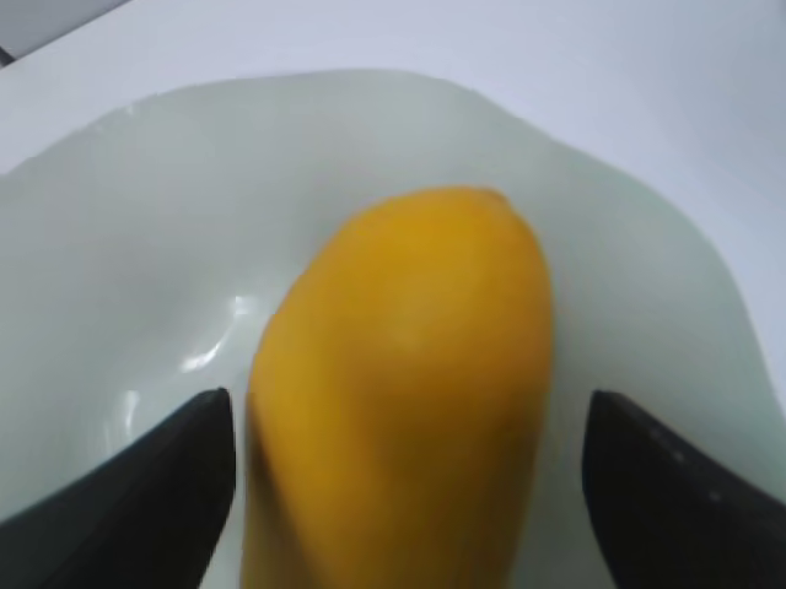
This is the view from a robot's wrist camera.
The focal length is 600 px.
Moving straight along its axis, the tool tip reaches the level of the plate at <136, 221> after 4.5 centimetres.
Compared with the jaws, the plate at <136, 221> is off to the left.
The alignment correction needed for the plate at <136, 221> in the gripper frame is 6.7 centimetres to the left and 3.0 centimetres up.
